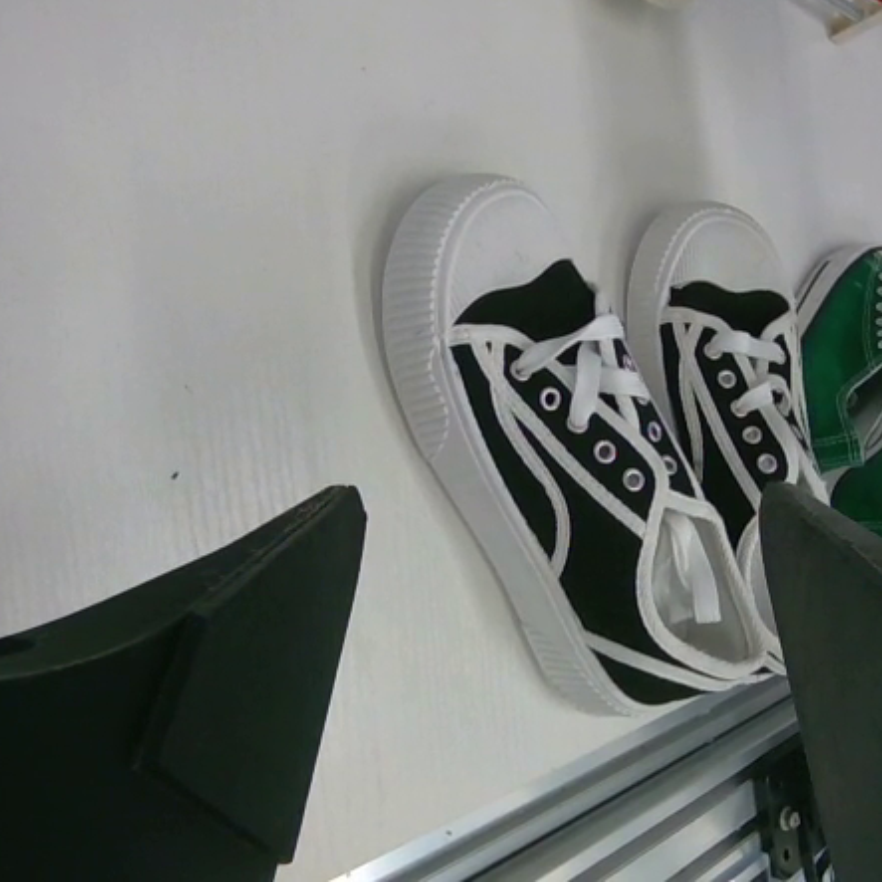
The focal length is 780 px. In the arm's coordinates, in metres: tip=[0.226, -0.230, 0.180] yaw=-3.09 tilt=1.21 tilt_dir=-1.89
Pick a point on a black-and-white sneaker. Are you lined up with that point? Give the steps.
Black-and-white sneaker: at (536, 425)
Going straight down, the gripper lands at: (233, 524)
Gap right in the picture ≈ 0.092 m
Gap up in the picture ≈ 0.038 m
Picture right, in the arm's axes = (cos(yaw), sin(yaw)) = (cos(-3.09), sin(-3.09)) = (-0.999, -0.052)
Picture up, in the arm's axes = (-sin(yaw), cos(yaw)) = (0.052, -0.999)
Move = gap right * picture right + gap up * picture up = 0.092 * (-0.999, -0.052) + 0.038 * (0.052, -0.999) = (-0.090, -0.043) m
Target = tip + move = (0.226, -0.230) + (-0.090, -0.043) = (0.136, -0.273) m
Length of the move = sqrt((-0.090)^2 + (-0.043)^2) = 0.100 m
Lined up (within 0.02 m)? 0.100 >= 0.02, so no
